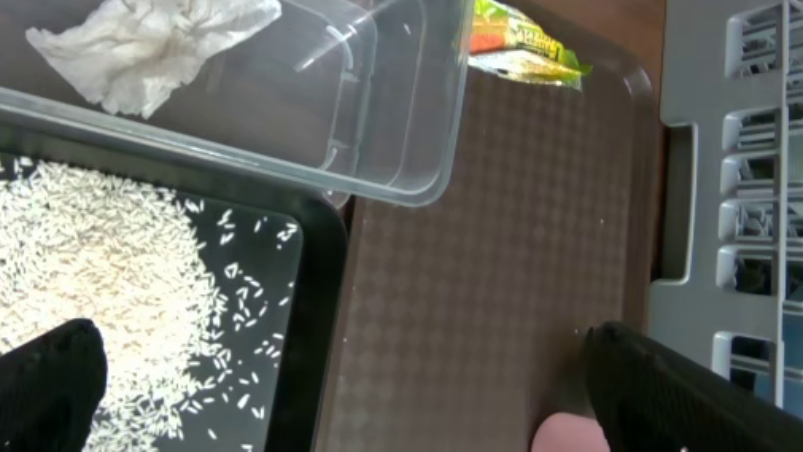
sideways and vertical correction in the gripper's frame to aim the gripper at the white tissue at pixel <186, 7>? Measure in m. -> left: 0.082 metres, then up: 0.028 metres
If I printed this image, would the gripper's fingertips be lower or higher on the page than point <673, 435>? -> higher
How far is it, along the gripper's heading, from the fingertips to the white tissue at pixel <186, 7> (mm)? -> 210 millimetres
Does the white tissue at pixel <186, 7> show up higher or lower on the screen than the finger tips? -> higher
